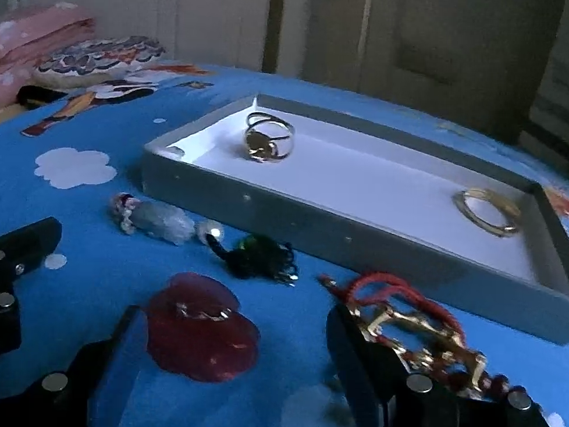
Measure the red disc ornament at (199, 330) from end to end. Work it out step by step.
Physical size ≈ 4.0 cm
Endpoints: (154, 361), (239, 303)
Apparent size = √((239 − 154)² + (361 − 303)²) = 103 px
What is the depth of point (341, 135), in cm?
31.8
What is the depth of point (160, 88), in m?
0.454
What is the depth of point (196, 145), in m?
0.273
